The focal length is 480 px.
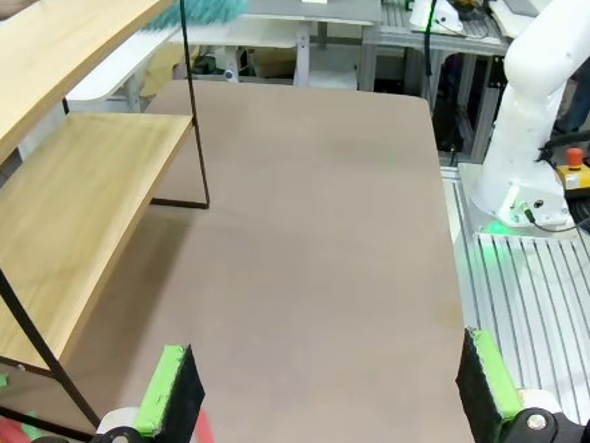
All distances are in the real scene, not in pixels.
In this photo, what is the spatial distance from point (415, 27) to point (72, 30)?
1.64 metres

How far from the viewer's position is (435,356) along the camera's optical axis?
54.9 centimetres

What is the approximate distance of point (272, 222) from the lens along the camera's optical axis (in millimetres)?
725

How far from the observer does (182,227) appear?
71.3 centimetres

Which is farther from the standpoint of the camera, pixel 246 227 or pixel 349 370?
pixel 246 227

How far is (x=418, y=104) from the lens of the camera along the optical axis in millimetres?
1013

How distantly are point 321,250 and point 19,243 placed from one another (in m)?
0.40

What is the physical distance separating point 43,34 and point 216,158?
445 millimetres

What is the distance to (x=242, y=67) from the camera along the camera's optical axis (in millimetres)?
2893

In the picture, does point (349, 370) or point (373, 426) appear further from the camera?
point (349, 370)

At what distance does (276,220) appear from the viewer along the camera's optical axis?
729mm

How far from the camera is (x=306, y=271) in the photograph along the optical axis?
2.141 ft

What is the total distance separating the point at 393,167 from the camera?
83.4 centimetres

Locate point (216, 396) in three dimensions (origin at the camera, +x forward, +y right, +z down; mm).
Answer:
(509, -86, 194)

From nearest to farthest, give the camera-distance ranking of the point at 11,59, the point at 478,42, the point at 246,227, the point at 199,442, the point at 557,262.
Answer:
the point at 11,59
the point at 199,442
the point at 246,227
the point at 557,262
the point at 478,42

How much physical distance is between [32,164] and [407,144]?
0.65 metres

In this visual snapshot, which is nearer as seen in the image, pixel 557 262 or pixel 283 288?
pixel 283 288

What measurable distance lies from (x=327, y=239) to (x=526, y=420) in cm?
60.9

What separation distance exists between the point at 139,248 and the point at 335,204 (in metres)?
0.31

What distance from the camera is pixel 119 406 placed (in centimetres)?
49.3

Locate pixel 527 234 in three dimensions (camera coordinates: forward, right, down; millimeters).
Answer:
(896, 466, 28)

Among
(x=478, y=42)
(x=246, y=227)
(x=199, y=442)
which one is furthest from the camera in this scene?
(x=478, y=42)

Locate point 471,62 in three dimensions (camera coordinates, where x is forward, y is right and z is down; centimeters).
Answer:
(228.1, 90.7, -81.2)
